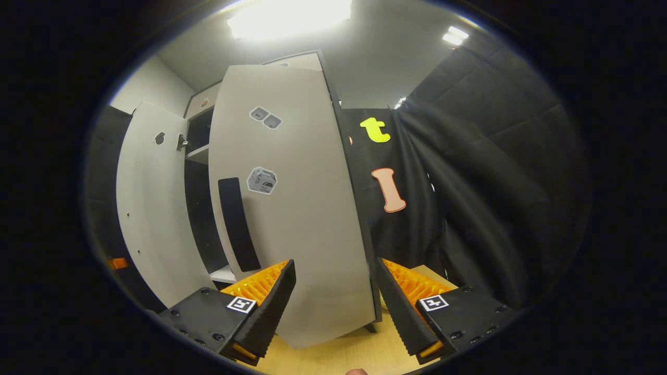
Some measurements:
Pixel column 409, row 89 and pixel column 349, row 168: which one is nearer to the camera? -> Should be pixel column 349, row 168.
which one closer to camera, pixel column 400, row 108 or pixel column 464, row 156? -> That would be pixel column 464, row 156.
If you measured from the camera, would pixel column 367, row 190 or pixel column 346, row 311 be closer? -> Going with pixel column 346, row 311.
